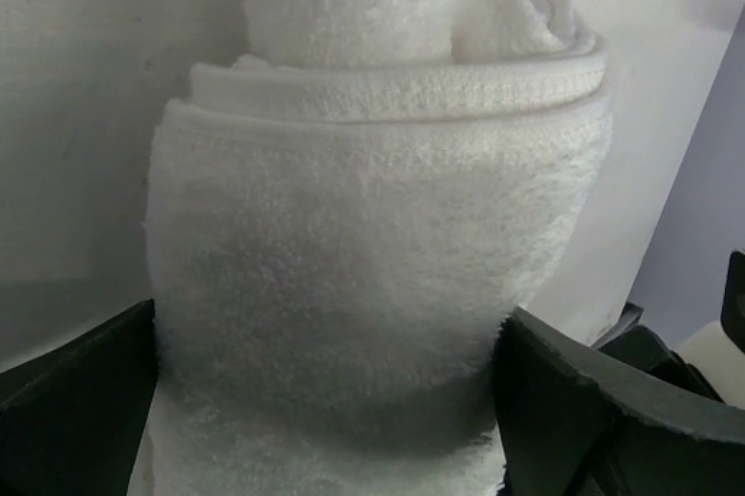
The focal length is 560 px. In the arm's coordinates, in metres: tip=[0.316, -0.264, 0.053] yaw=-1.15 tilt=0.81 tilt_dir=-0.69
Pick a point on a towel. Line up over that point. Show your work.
Towel: pixel (368, 187)
Where the gripper would land: (323, 305)
Gap right in the picture ≈ -0.013 m (measured in the arm's xy plane; from this camera angle, the point appears right of the landing spot)
Gap up in the picture ≈ 0.050 m
Picture right, in the arm's axes = (cos(yaw), sin(yaw)) = (cos(-1.15), sin(-1.15)) = (0.408, -0.913)
Picture up, in the arm's axes = (-sin(yaw), cos(yaw)) = (0.913, 0.408)
Move = gap right · picture right + gap up · picture up = -0.013 · (0.408, -0.913) + 0.050 · (0.913, 0.408) = (0.040, 0.032) m
New position = tip + move = (0.316, -0.264) + (0.040, 0.032) = (0.356, -0.232) m
Distance to move = √(0.040² + 0.032²) = 0.051 m
Lined up before the move (within 0.02 m)? 0.051 ≥ 0.02, so no
